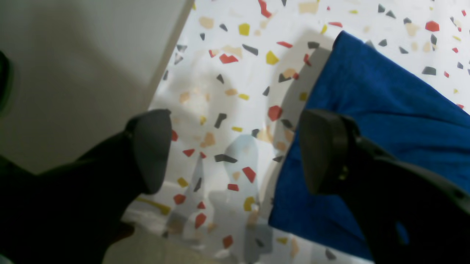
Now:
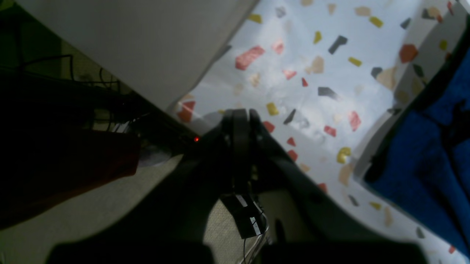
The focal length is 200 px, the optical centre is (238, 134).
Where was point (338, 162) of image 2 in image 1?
[246, 211]
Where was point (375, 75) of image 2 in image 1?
[255, 135]
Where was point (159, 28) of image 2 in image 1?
[87, 141]
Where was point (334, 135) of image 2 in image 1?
[237, 190]
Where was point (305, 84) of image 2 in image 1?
[203, 156]
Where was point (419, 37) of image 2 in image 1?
[279, 98]
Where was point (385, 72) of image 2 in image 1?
[262, 131]
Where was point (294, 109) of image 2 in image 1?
[200, 178]
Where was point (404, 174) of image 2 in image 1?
[297, 208]
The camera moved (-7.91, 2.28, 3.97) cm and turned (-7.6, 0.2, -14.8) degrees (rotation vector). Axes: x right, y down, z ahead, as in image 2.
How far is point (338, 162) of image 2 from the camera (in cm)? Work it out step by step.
Same point in image 1: (246, 211)
Lens distortion: small
Corrected for the turn = (246, 211) rotated by (7.6, -0.2, 14.8) degrees = (229, 182)
Disparity in x = 229 − 338 = -109 px
Pixels from centre = 229 − 238 = -9 px
Depth = (focal length × move right − pixels from centre × move ahead) ÷ disparity = (200 × (-7.91) − (-9) × 3.97) ÷ (-109) = (-1582 − (-35.73)) ÷ (-109) = -1546.27 ÷ (-109) = 14.2 cm
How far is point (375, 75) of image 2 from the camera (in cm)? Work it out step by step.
Same point in image 1: (255, 135)
Lens distortion: small
Corrected for the turn = (255, 135) rotated by (7.6, -0.2, 14.8) degrees = (257, 113)
Disparity in x = 257 − 375 = -118 px
Pixels from centre = 257 − 238 = 19 px
Depth = (focal length × move right − pixels from centre × move ahead) ÷ disparity = (200 × (-7.91) − 19 × 3.97) ÷ (-118) = (-1582 − 75.43) ÷ (-118) = -1657.43 ÷ (-118) = 14.0 cm
